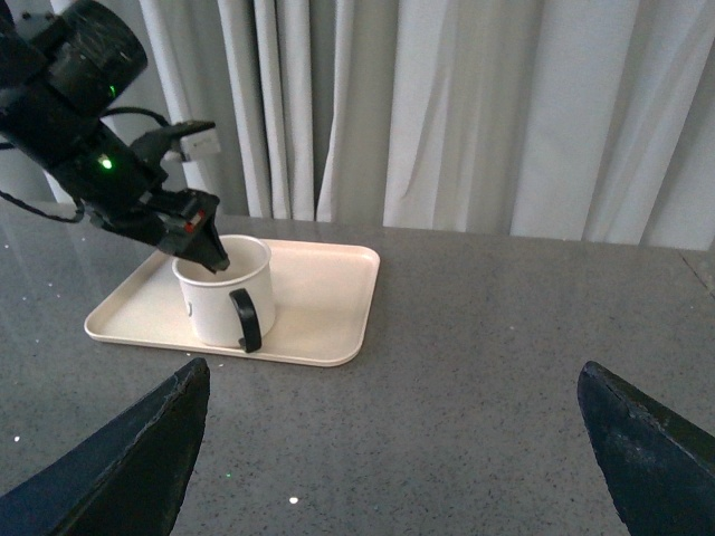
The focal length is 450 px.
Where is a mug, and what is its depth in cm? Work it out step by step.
Pixel: (229, 302)
Edge pixels: (183, 297), (271, 290)
Span in pixels = sqrt((271 - 183)^2 + (297 - 290)^2) = 88 px
Physical span: about 8.5 cm
Distance = focal length * physical span / span in pixels = 450 * 8.5 / 88 = 43.5 cm
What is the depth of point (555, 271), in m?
0.583
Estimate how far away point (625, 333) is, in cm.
47.6
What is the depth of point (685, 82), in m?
0.486
